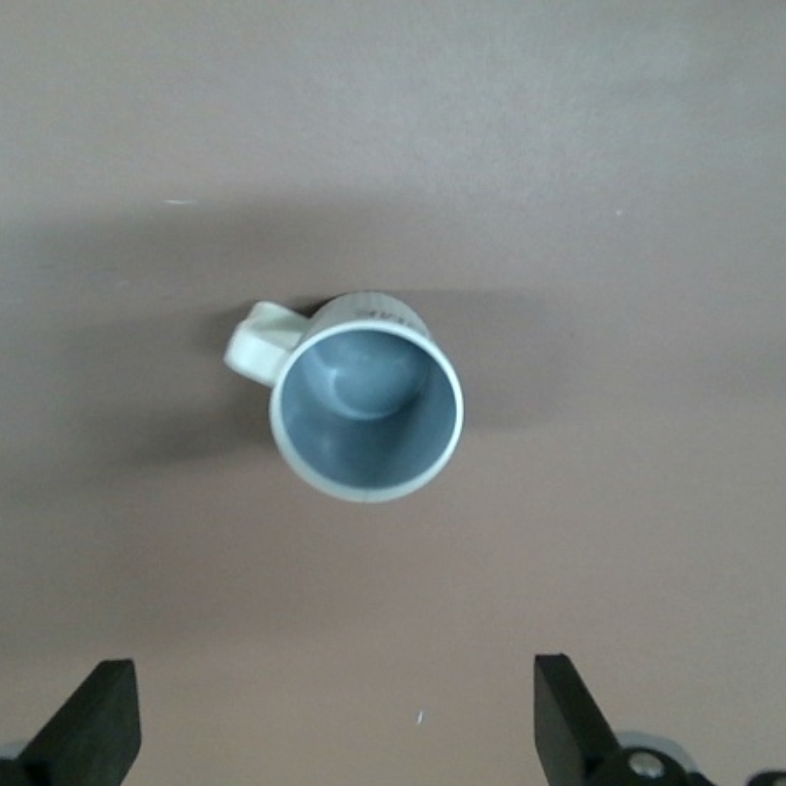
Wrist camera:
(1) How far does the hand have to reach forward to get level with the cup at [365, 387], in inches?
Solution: Approximately 8.9 in.
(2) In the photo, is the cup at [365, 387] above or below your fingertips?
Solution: Above.
